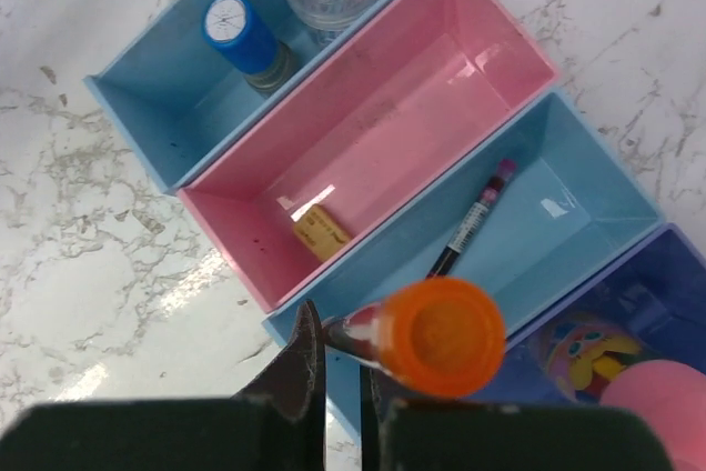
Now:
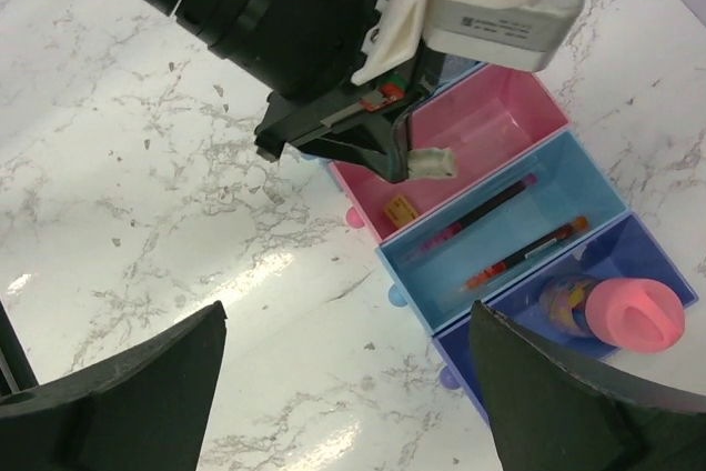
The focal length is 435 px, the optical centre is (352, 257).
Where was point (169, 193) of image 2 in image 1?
[14, 233]
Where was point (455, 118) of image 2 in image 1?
[382, 77]
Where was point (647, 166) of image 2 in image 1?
[685, 114]
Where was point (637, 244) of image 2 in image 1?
[678, 265]
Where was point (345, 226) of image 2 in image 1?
hidden
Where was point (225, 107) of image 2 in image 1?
[63, 99]
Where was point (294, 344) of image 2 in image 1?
hidden
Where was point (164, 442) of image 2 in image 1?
on the gripper
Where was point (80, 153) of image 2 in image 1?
out of view
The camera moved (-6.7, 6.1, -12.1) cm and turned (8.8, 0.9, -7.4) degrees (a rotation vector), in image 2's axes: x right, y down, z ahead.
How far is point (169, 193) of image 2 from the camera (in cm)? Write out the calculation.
Match in image 1: (14, 233)
Lens distortion: small
Without the rotation = (14, 233) rotated by (-8.8, -0.9, 7.4) degrees = (6, 256)
Shift in x = 6 - 169 = -163 px
Pixels from centre = 6 - 352 = -346 px
Depth = (focal length * move right - pixels from centre * move ahead) / shift = (435 * (-6.7) - (-346) * (-12.1)) / (-163) = (-2914.5 - 4186.6) / (-163) = -7101.1 / (-163) = 43.6 cm
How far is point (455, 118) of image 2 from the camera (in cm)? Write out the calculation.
Match in image 1: (382, 77)
Lens distortion: small
Without the rotation = (382, 77) rotated by (-8.8, -0.9, 7.4) degrees = (391, 156)
Shift in x = 391 - 455 = -64 px
Pixels from centre = 391 - 352 = 39 px
Depth = (focal length * move right - pixels from centre * move ahead) / shift = (435 * (-6.7) - 39 * (-12.1)) / (-64) = (-2914.5 - (-471.9)) / (-64) = -2442.6 / (-64) = 38.2 cm
